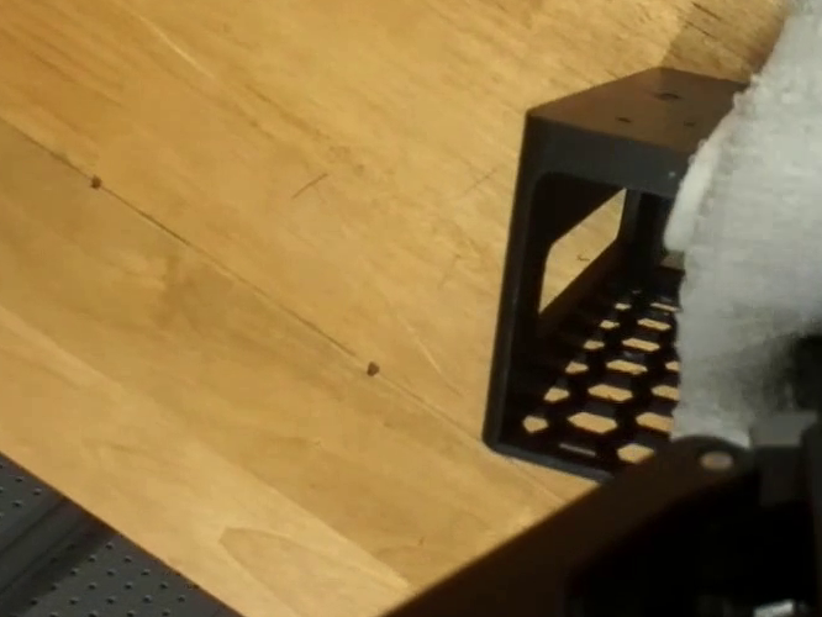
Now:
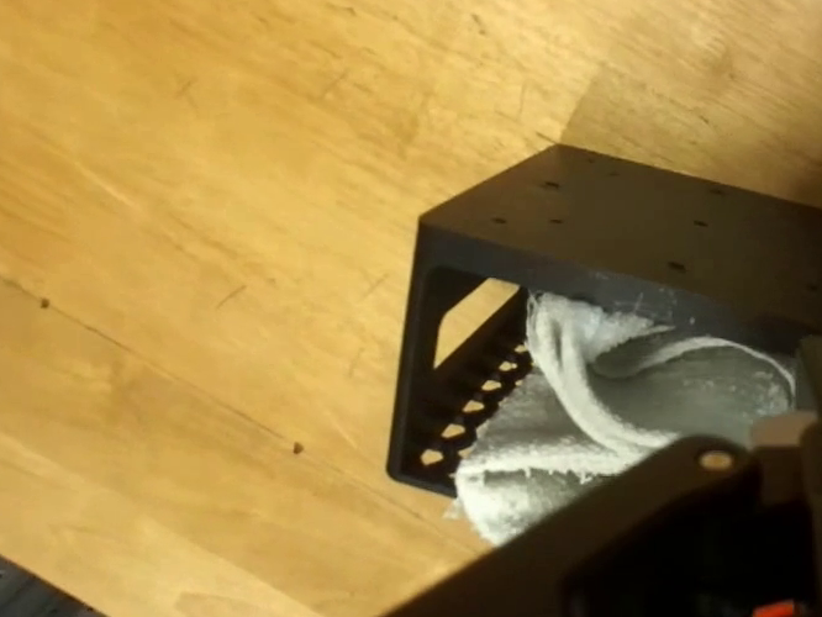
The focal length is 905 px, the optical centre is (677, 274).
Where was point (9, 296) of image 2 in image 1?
[55, 172]
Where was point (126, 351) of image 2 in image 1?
[184, 243]
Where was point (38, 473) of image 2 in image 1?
[75, 379]
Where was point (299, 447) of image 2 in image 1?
[374, 368]
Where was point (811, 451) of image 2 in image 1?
on the gripper
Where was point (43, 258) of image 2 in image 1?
[97, 129]
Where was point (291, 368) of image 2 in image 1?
[373, 274]
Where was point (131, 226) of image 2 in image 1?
[201, 96]
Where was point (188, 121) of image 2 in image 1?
out of view
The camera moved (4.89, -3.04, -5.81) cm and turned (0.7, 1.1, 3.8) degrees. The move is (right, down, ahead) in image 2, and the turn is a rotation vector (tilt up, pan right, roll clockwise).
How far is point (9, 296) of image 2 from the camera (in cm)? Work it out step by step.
Same point in image 1: (55, 172)
Lens distortion: small
Without the rotation = (55, 172) rotated by (-0.7, -1.1, -3.8) degrees = (25, 224)
Shift in y = 224 − 296 = -72 px
Pixels from centre = 224 − 274 = -50 px
Depth = (focal length × move down − pixels from centre × move ahead) / shift = (905 × (-3.04) − (-50) × (-5.81)) / (-72) = (-2751.2 − 290.5) / (-72) = -3041.7 / (-72) = 42.2 cm
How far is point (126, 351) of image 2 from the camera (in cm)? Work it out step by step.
Same point in image 1: (184, 243)
Lens distortion: small
Without the rotation = (184, 243) rotated by (-0.7, -1.1, -3.8) degrees = (161, 287)
Shift in y = 287 − 351 = -64 px
Pixels from centre = 287 − 274 = 13 px
Depth = (focal length × move down − pixels from centre × move ahead) / shift = (905 × (-3.04) − 13 × (-5.81)) / (-64) = (-2751.2 − (-75.53)) / (-64) = -2675.67 / (-64) = 41.8 cm
